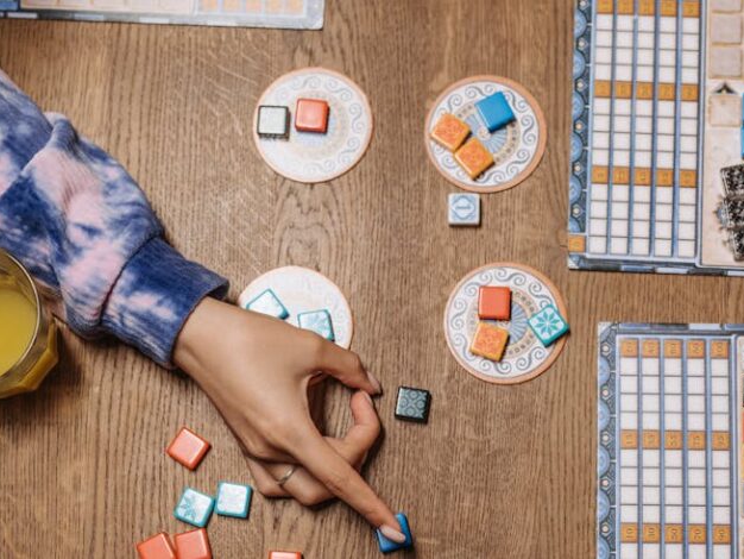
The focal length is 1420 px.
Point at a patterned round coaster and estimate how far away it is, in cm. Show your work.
Location: (500, 143)
Edges: (440, 95), (535, 168)
Size in the image = √((535 − 440)² + (168 − 95)²) = 120 px
Actual size ≈ 7.5 cm
Distance from the camera = focal length × actual size / size in the image = 1420 × 7.5 / 120 = 88.8 cm
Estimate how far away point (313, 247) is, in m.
0.880
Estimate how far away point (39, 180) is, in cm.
82.0
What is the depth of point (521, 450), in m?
0.869
